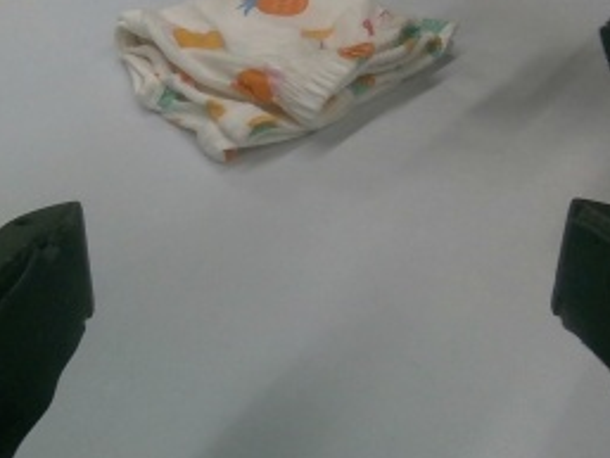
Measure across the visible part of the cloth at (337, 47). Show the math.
Actual span ~ 17.7 cm
Opposite edges: (137, 95), (447, 22)
Apparent span = sqrt((447 - 137)**2 + (95 - 22)**2) = 318 px
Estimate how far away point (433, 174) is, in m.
0.219
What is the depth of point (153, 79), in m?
0.254
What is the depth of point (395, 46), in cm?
23.9
